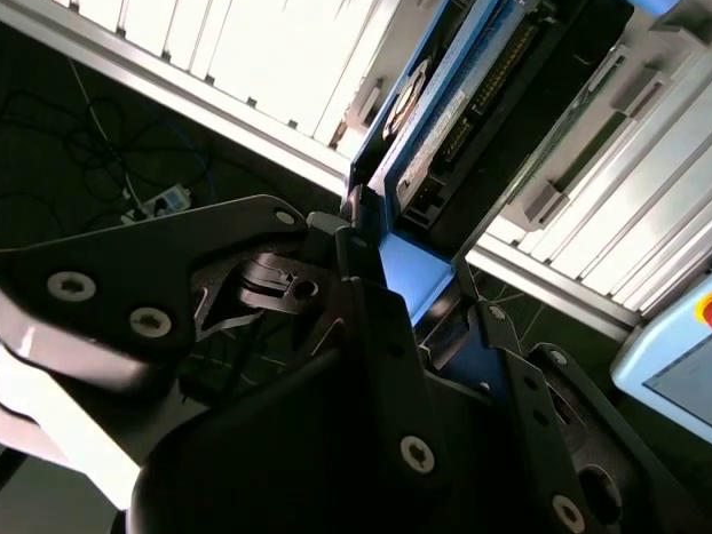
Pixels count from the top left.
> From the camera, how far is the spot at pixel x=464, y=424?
86 mm.
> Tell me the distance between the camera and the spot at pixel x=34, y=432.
78 mm.
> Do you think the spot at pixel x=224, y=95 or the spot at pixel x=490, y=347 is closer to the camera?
The spot at pixel x=490, y=347.
